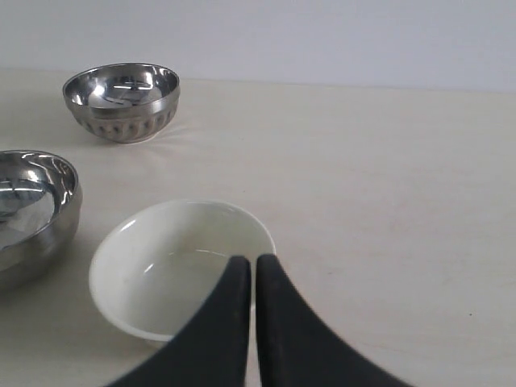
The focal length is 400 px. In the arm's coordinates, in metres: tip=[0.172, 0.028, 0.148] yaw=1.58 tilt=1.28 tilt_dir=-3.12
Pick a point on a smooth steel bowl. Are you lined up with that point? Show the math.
Smooth steel bowl: at (32, 210)
Going straight down, the gripper lands: below the image
Gap right in the image ≈ -0.195 m
Gap up in the image ≈ 0.189 m
Image right, in the arm's axes = (cos(yaw), sin(yaw)) = (cos(1.58), sin(1.58)) = (-0.009, 1.000)
Image up, in the arm's axes = (-sin(yaw), cos(yaw)) = (-1.000, -0.009)
Move = gap right · image right + gap up · image up = -0.195 · (-0.009, 1.000) + 0.189 · (-1.000, -0.009) = (-0.187, -0.197) m
Goal = tip + move = (0.172, 0.028) + (-0.187, -0.197) = (-0.015, -0.169) m
Length of the move = √((-0.187)² + (-0.197)²) = 0.272 m
Lined up (within 0.02 m)? 0.272 ≥ 0.02, so no
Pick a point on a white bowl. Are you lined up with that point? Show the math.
White bowl: at (181, 267)
Going straight down, the gripper lands: below the image
Gap right in the image ≈ -0.062 m
Gap up in the image ≈ 0.152 m
Image right, in the arm's axes = (cos(yaw), sin(yaw)) = (cos(1.58), sin(1.58)) = (-0.009, 1.000)
Image up, in the arm's axes = (-sin(yaw), cos(yaw)) = (-1.000, -0.009)
Move = gap right · image right + gap up · image up = -0.062 · (-0.009, 1.000) + 0.152 · (-1.000, -0.009) = (-0.151, -0.063) m
Goal = tip + move = (0.172, 0.028) + (-0.151, -0.063) = (0.021, -0.035) m
Length of the move = √((-0.151)² + (-0.063)²) = 0.164 m
Lined up (within 0.02 m)? 0.164 ≥ 0.02, so no
